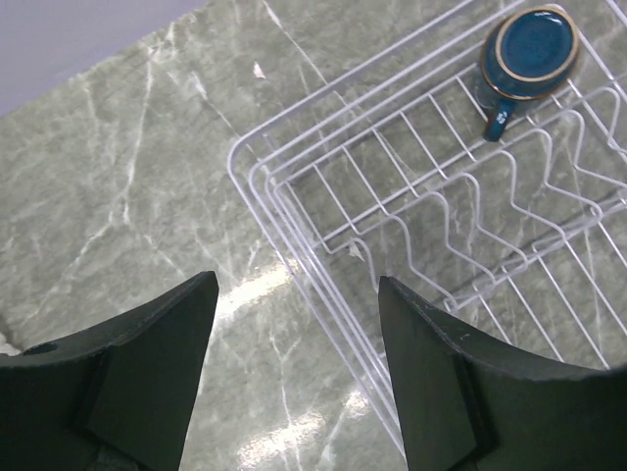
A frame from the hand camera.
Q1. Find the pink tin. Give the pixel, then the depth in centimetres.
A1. I can't answer that: there isn't a pink tin in the photo.

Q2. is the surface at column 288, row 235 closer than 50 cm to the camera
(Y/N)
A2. Y

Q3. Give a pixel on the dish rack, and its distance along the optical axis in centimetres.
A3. column 442, row 197, 35.5 cm

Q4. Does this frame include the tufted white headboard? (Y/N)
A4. N

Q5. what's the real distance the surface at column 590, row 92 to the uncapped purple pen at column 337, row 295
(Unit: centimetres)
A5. I can't find the uncapped purple pen in this picture.

